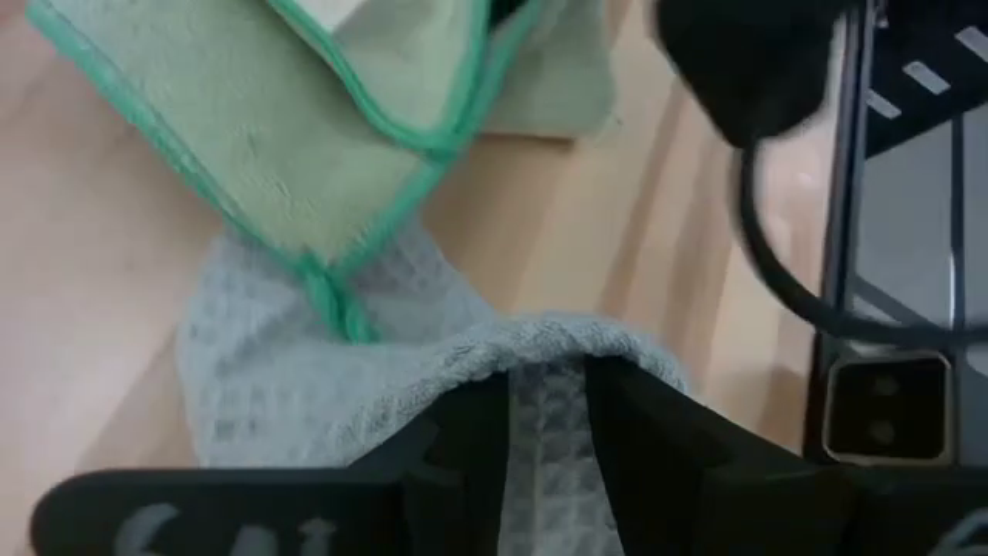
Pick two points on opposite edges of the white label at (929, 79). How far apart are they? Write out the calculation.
Real span ≈ 4.5 cm
Edges: (908, 63), (945, 91)
Span in pixels = √((945 - 908)² + (91 - 63)²) = 46 px
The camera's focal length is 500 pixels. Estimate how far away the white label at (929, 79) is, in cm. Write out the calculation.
Distance = focal length · real span / span in pixels = 500 · 4.5 / 46 = 48.9 cm
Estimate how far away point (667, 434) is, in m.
0.066
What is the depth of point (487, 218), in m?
0.189
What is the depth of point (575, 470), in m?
0.113
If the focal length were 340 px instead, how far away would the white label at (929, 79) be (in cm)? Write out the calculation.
Distance = focal length · real span / span in pixels = 340 · 4.5 / 46 = 33.3 cm
